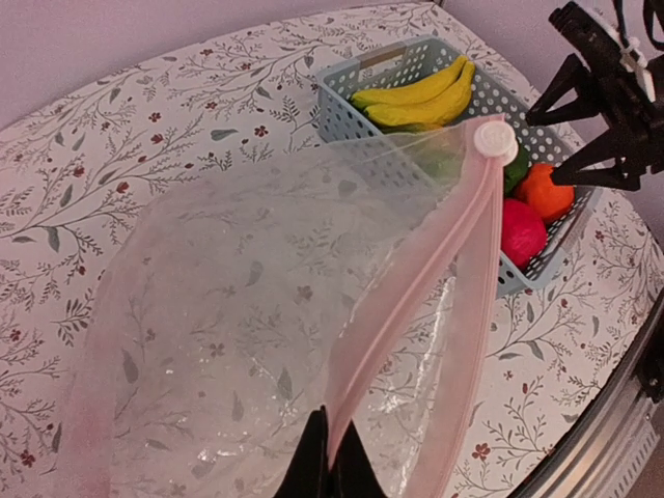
- Estimate the distance that separates the point at (229, 47) and the point at (258, 167).
1: 86 mm
2: 145 mm
3: 412 mm
4: 244 mm
- 4
- camera to the point at (123, 459) distance pls
1: 233 mm
2: 335 mm
3: 162 mm
- 1
- The point at (189, 130) and the point at (229, 47): how much farther off is the second one?
1: 77 mm
2: 125 mm
- 1
- Between the point at (111, 296) and the point at (189, 130), what's the distance?
1: 69 mm
2: 212 mm
3: 121 mm
4: 370 mm
- 2
